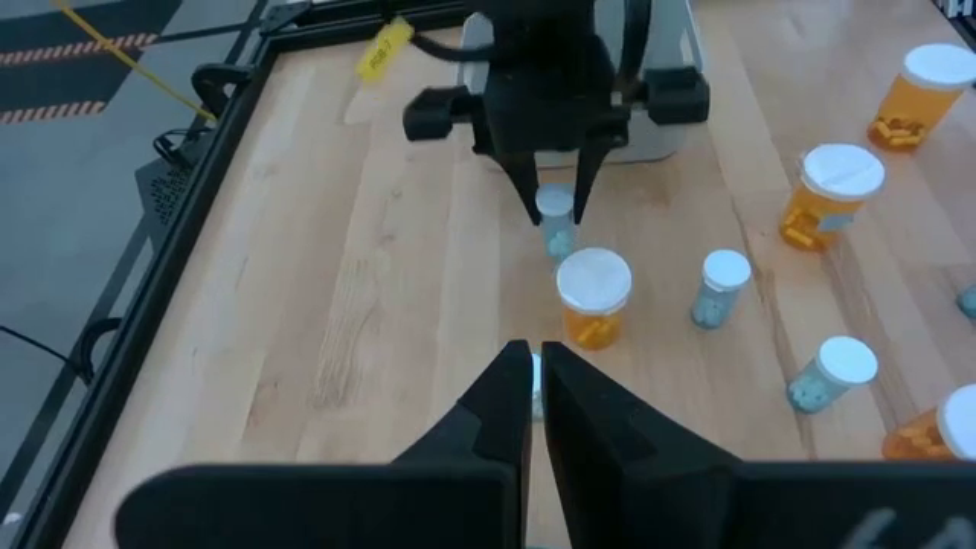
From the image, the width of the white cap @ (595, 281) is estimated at 4.5 cm.
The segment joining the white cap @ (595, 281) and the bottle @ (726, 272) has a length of 7.8 cm.
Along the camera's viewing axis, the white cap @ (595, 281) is 30.0 cm out.
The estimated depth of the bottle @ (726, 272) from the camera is 29.4 cm.
